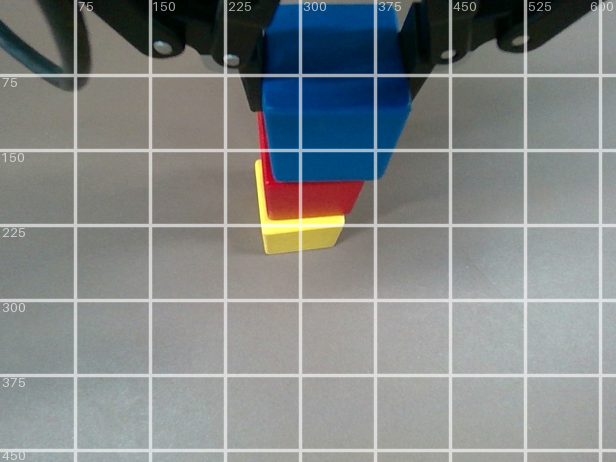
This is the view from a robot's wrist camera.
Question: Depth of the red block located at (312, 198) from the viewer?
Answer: 19.3 centimeters.

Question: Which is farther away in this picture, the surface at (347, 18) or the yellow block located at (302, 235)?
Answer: The yellow block located at (302, 235).

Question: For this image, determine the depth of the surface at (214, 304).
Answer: 24.8 centimeters.

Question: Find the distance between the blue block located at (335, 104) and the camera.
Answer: 12.6 centimeters.

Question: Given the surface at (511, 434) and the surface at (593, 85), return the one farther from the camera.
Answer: The surface at (593, 85).

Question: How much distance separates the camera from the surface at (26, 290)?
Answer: 24.3 centimeters.

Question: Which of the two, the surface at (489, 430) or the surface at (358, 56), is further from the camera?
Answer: The surface at (489, 430).

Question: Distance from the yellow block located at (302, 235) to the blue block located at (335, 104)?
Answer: 11.3 centimeters.

